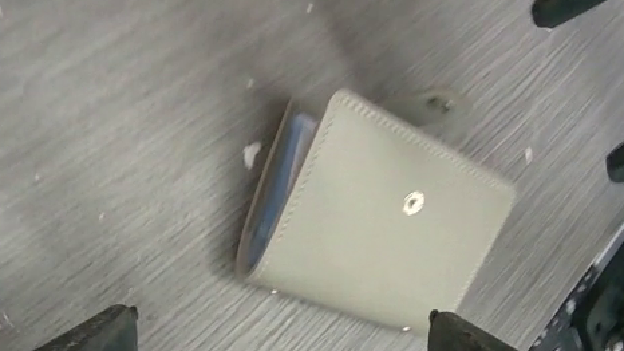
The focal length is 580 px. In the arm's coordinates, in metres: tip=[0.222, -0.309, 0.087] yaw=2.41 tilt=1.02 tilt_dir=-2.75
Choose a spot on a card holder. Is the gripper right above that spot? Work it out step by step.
Card holder: pixel (379, 215)
Where the gripper would land: (168, 299)
Error right in the image ≈ 0.070 m
Error up in the image ≈ 0.031 m
Image right, in the arm's axes = (cos(yaw), sin(yaw)) = (cos(2.41), sin(2.41)) = (-0.744, 0.668)
Image up, in the arm's axes = (-sin(yaw), cos(yaw)) = (-0.668, -0.744)
Move = error right × image right + error up × image up = 0.070 × (-0.744, 0.668) + 0.031 × (-0.668, -0.744) = (-0.073, 0.024) m
Target = tip + move = (0.222, -0.309) + (-0.073, 0.024) = (0.149, -0.285) m
Length of the move = √((-0.073)² + 0.024²) = 0.077 m
Lined up (within 0.02 m)? 0.077 ≥ 0.02, so no
